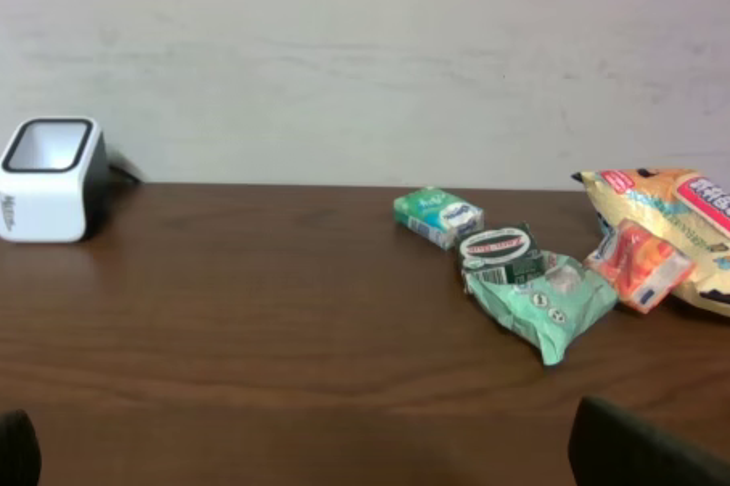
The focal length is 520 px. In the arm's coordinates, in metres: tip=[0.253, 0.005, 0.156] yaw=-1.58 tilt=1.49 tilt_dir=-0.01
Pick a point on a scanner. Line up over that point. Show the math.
Scanner: pixel (47, 181)
Where the gripper would land: below the picture
Offset right in the picture ≈ -0.219 m
Offset up in the picture ≈ 0.367 m
Picture right, in the arm's axes = (cos(yaw), sin(yaw)) = (cos(-1.58), sin(-1.58)) = (-0.009, -1.000)
Picture up, in the arm's axes = (-sin(yaw), cos(yaw)) = (1.000, -0.009)
Move = offset right · picture right + offset up · picture up = -0.219 · (-0.009, -1.000) + 0.367 · (1.000, -0.009) = (0.369, 0.216) m
New position = tip + move = (0.253, 0.005) + (0.369, 0.216) = (0.622, 0.221) m
Length of the move = √(0.369² + 0.216²) = 0.428 m
Lined up already (within 0.02 m)? 0.428 ≥ 0.02, so no
